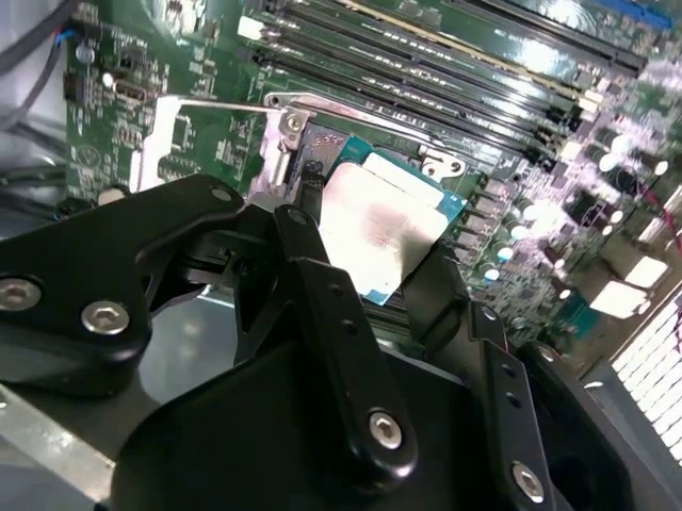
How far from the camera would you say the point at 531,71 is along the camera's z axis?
7.35 inches

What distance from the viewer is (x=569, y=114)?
186mm

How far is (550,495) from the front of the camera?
0.215 feet

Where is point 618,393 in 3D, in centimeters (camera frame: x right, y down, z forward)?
(14.3, 7.2, 21.4)

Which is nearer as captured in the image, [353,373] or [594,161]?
[353,373]

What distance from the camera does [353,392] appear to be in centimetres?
6.4

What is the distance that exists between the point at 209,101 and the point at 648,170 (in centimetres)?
21.5

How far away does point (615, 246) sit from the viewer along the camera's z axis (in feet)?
0.726

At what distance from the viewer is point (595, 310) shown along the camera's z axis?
23.9cm

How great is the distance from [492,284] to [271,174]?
141mm

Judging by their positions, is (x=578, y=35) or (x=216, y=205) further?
(x=578, y=35)

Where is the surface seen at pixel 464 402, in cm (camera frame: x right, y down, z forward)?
(2.5, 3.1, 8.6)

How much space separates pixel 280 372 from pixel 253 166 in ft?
0.533

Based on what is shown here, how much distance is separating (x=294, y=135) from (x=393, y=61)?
0.056 meters

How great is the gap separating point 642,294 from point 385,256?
0.496ft

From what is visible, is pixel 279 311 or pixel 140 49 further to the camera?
pixel 140 49

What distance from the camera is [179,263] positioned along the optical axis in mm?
99

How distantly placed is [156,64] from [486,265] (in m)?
0.197

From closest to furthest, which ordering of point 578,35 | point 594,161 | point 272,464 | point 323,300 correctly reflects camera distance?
point 272,464, point 323,300, point 578,35, point 594,161

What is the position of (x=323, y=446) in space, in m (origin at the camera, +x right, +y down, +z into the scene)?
(-0.002, 0.028, 0.062)

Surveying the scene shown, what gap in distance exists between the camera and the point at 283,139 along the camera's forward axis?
203mm

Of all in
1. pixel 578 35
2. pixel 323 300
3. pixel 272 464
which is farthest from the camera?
pixel 578 35

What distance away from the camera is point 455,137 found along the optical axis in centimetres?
20.4
